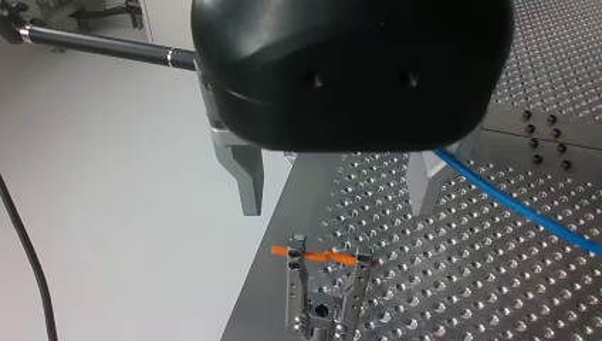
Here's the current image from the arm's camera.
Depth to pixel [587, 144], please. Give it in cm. 50.1 cm
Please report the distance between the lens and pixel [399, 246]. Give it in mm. 377 mm
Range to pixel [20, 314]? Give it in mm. 1035 mm
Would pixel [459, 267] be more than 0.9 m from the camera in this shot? No
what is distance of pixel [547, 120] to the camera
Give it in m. 0.534 m
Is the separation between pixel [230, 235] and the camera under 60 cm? No
